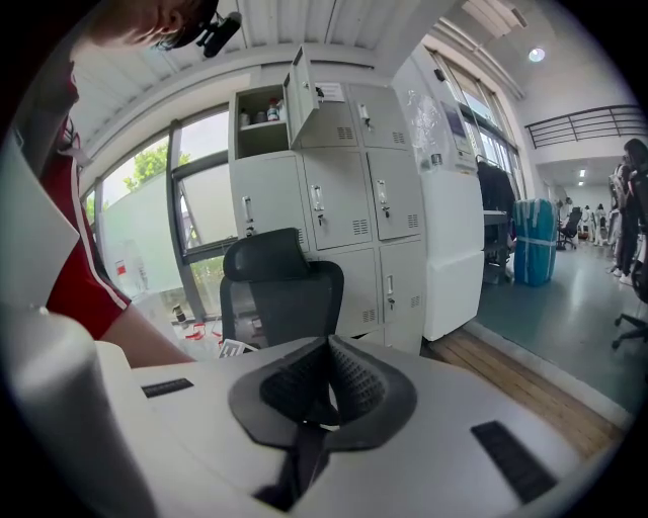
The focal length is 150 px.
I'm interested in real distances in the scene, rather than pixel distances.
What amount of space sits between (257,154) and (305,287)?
848mm

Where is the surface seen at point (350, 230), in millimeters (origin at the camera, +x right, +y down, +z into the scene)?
(115, -140, 680)

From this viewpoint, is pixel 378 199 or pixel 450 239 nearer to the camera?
pixel 378 199

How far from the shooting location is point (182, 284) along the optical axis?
1201mm

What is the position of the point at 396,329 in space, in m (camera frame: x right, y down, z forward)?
(0.426, 0.409, 0.833)

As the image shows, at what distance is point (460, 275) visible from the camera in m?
0.77

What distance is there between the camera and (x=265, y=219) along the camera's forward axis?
60.8cm

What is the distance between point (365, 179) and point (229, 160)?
620mm

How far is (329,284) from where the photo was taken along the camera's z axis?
49.5 centimetres

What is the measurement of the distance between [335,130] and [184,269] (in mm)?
1728

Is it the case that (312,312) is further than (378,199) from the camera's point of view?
No

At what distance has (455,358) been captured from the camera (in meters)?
0.75

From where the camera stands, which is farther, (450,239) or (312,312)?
(450,239)

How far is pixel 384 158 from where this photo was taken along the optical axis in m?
0.65

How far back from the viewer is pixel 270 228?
0.62 meters

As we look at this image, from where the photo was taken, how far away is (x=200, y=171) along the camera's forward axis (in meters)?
1.15

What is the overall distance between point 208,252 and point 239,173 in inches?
41.53

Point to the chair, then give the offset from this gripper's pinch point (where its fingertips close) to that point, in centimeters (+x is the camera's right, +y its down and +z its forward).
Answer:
[277,297], offset (-16.4, 8.0, 42.9)
